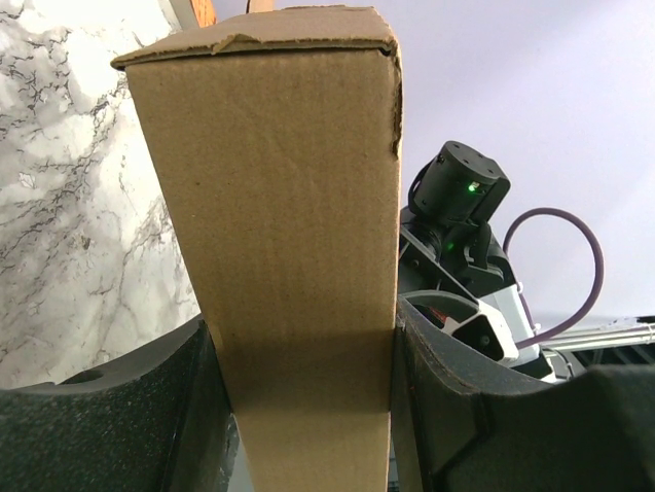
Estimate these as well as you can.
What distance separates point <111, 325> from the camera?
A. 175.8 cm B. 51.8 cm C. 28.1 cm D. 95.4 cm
C
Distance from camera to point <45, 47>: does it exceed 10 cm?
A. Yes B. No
A
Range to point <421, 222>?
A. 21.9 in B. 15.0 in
B
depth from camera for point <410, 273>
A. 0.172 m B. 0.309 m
B
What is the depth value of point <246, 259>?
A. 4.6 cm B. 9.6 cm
B
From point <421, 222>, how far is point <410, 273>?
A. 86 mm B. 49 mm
A
